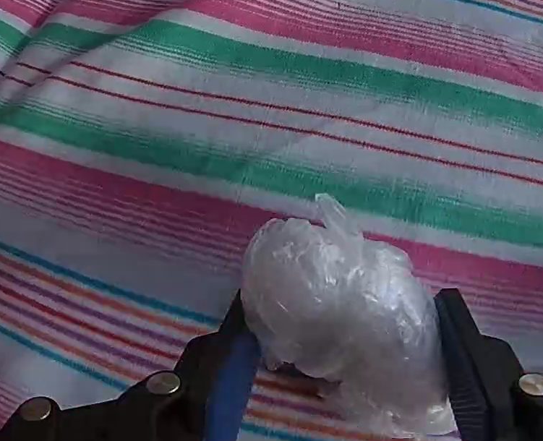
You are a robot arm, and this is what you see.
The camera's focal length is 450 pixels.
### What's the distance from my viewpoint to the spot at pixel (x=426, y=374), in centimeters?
9.0cm

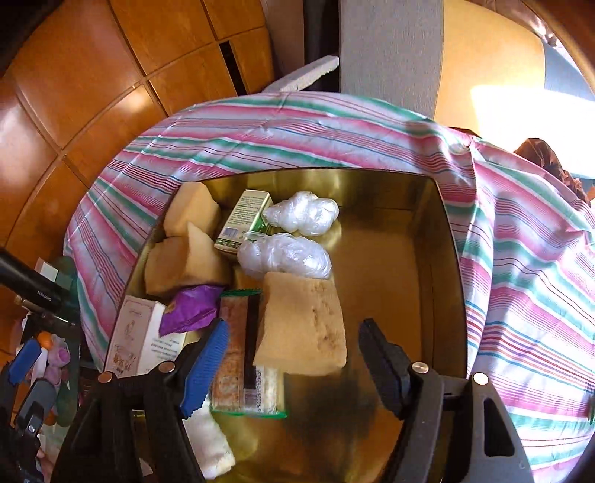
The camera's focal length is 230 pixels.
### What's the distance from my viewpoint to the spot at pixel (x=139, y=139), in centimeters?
51.3cm

